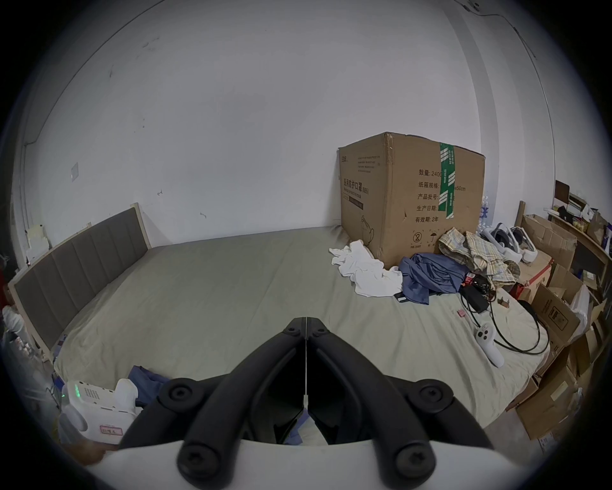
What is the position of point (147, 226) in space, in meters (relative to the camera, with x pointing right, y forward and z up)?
(-1.245, 1.068, 0.147)

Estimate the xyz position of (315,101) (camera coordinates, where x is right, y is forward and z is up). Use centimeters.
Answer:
(5.6, 85.9, 85.7)

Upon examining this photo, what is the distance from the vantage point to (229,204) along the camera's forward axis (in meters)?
1.085

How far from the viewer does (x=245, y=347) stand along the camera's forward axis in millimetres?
388

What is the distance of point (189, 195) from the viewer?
1031mm

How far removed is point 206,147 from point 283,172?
0.534 meters

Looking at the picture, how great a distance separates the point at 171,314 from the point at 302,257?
1.886 ft

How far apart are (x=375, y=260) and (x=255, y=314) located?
1.478ft

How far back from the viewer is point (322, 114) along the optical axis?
89.6cm

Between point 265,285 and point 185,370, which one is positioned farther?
point 265,285

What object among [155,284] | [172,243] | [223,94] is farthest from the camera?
[172,243]

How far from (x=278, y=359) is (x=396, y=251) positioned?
2.081 feet

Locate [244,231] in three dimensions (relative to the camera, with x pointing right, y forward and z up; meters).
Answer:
(-0.409, 1.168, 0.093)

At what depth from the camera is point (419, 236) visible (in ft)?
1.908

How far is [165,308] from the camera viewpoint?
0.503 m

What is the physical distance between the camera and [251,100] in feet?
2.710

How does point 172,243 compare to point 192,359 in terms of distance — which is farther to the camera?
point 172,243

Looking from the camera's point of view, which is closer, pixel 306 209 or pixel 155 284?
pixel 155 284

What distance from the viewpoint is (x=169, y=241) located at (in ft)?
3.736

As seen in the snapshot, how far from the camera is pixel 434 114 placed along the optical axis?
867 millimetres

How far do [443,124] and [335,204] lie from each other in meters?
1.098

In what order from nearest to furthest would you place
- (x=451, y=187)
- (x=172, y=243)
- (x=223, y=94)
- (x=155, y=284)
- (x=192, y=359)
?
(x=192, y=359), (x=451, y=187), (x=155, y=284), (x=223, y=94), (x=172, y=243)

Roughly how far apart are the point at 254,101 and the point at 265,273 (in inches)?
38.86
